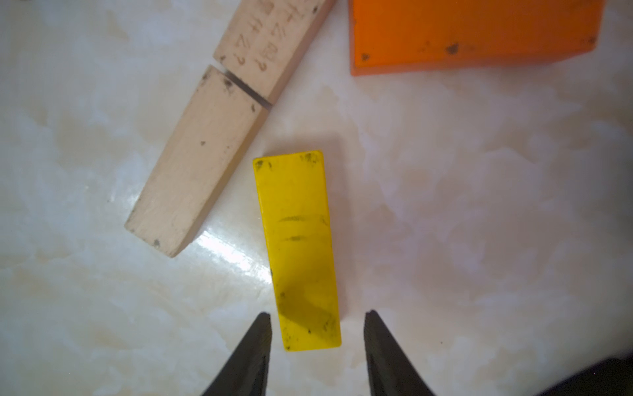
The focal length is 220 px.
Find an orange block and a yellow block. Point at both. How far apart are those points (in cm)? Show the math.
Orange block: pixel (472, 30), depth ≈ 8.2 cm
Yellow block: pixel (296, 240), depth ≈ 9.2 cm
Difference across the image ≈ 9.9 cm
Depth difference = 9.2 - 8.2 = 1.0 cm
Distance = √(difference across the image² + depth difference²) = √(9.9² + 1.0²) = 10.0 cm
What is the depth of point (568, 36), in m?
0.082
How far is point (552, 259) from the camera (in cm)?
11.5
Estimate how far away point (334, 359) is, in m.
0.130
